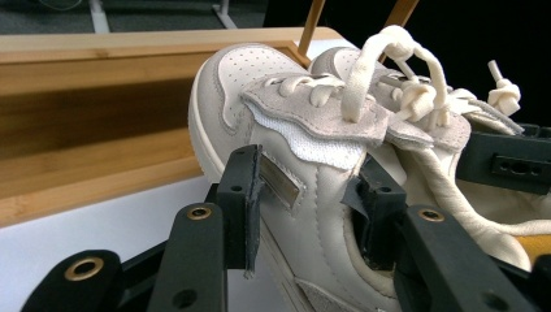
**From where this photo was taken, how far away is the surface at (532, 280), in cm?**
5.8 centimetres.

**Hey, which is nearer the camera, the surface at (83, 235) or the surface at (261, 139)?**
The surface at (261, 139).

**does the surface at (25, 61) sit closer to the lens than the surface at (100, 159) does**
No.

**Camera distance of the surface at (146, 135), in cm?**
29.1 centimetres.

**Camera-to-surface at (60, 52) range, in cm?**
33.7 centimetres.

**Using depth, how far is the surface at (83, 235) from the surface at (261, 139), in cm?**
19.8 centimetres.

